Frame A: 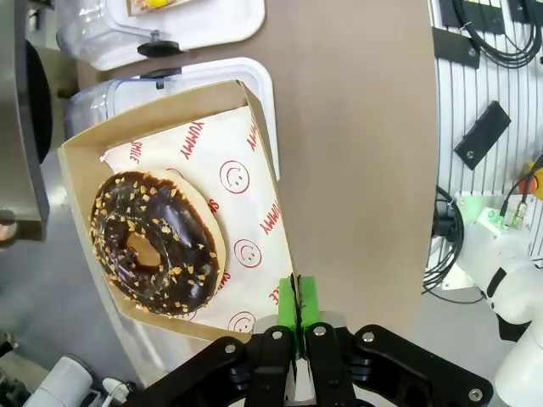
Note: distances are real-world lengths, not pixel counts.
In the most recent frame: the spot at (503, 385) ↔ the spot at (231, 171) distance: 22.1 in
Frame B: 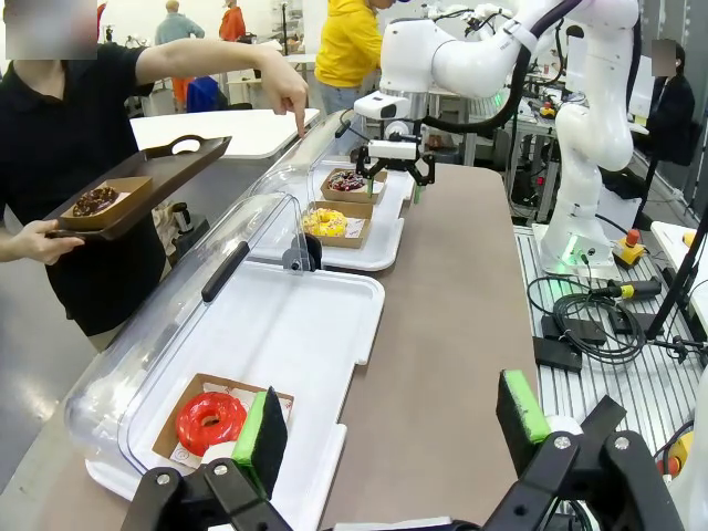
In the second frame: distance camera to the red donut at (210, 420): 17.4 in
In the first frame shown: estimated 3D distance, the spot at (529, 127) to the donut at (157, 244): 29.5 in
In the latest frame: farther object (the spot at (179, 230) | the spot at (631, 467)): the spot at (179, 230)
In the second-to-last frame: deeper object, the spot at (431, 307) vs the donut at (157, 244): the spot at (431, 307)
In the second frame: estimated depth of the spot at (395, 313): 25.0 in
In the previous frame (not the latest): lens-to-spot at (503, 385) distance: 13.8 in
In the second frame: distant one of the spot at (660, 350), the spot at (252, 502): the spot at (660, 350)
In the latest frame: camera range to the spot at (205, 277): 16.1 in
